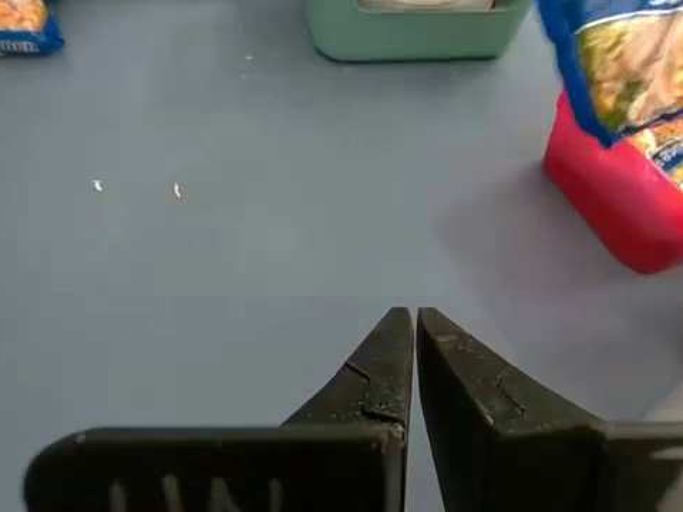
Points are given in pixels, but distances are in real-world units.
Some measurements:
How long would a straight line from pixel (680, 144) to pixel (592, 364) be?
Answer: approx. 167mm
How long would a straight line from pixel (27, 201) to pixel (39, 387) be?
Answer: approx. 121mm
How long would a straight line from pixel (135, 66) to pixel (548, 403) be?
Answer: approx. 401mm
